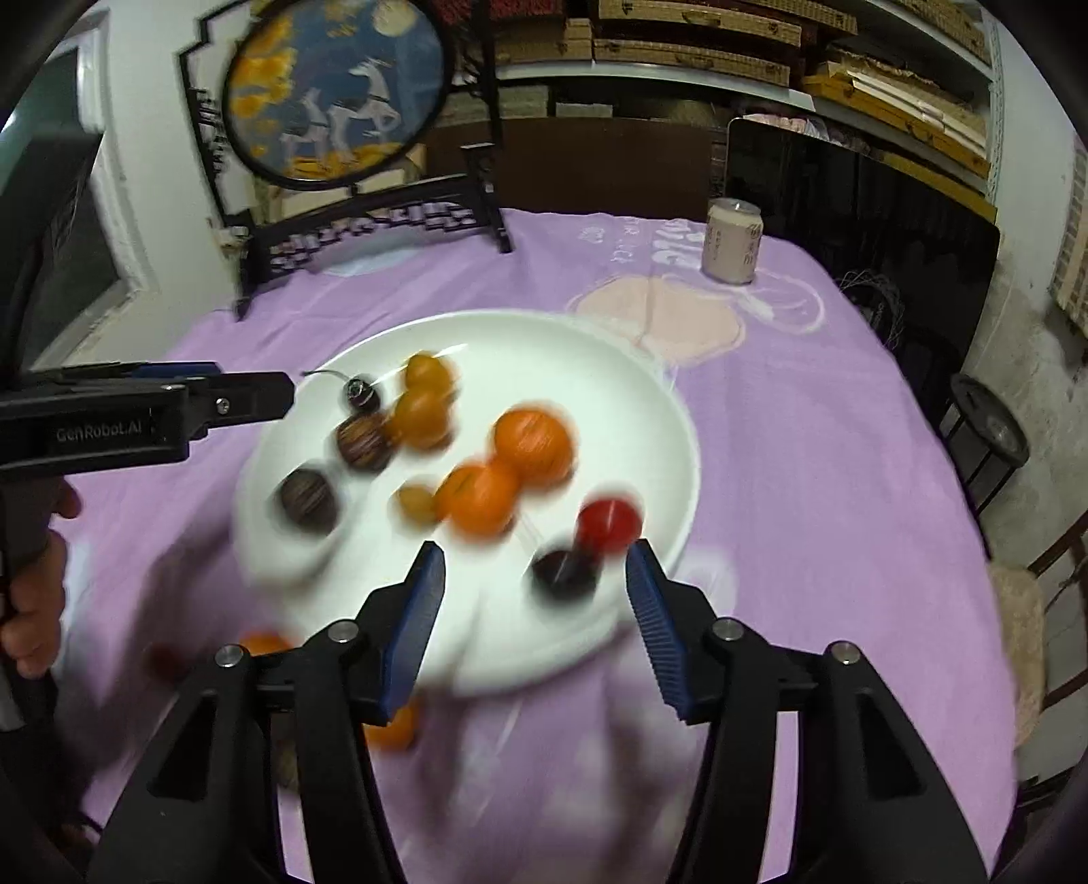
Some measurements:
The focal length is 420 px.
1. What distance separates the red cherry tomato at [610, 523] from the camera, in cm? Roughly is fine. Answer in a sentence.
The z-distance from the camera to the red cherry tomato at [610, 523] is 18 centimeters.
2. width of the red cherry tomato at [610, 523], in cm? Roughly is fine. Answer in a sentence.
Width-wise, the red cherry tomato at [610, 523] comes in at 3 centimeters.
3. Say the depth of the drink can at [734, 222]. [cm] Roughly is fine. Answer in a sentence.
The drink can at [734, 222] appears at a camera distance of 36 centimeters.
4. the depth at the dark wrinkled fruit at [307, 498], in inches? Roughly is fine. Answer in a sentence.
Looking through the camera, the dark wrinkled fruit at [307, 498] is about 8 inches away.
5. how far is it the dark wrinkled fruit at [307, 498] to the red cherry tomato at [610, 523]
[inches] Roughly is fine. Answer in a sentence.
A straight line from the dark wrinkled fruit at [307, 498] to the red cherry tomato at [610, 523] would be 6 inches long.
